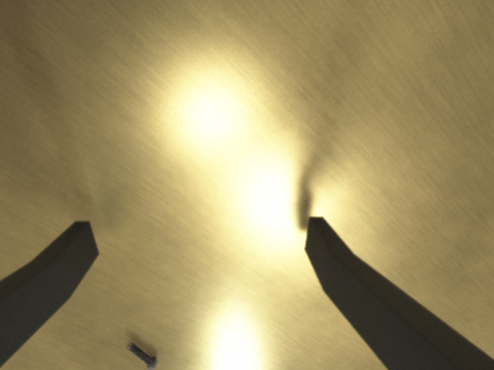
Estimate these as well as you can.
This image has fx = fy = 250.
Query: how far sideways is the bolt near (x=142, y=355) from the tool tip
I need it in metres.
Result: Roughly 0.040 metres left.
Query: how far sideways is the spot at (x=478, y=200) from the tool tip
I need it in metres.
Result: Roughly 0.123 metres right.
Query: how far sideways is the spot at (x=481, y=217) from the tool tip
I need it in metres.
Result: Roughly 0.129 metres right.
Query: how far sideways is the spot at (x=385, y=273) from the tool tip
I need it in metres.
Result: Roughly 0.093 metres right.
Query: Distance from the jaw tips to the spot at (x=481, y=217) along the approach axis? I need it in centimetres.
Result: That'd be 0.6 centimetres.
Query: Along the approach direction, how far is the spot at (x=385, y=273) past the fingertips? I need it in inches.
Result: 0.3 inches forward.
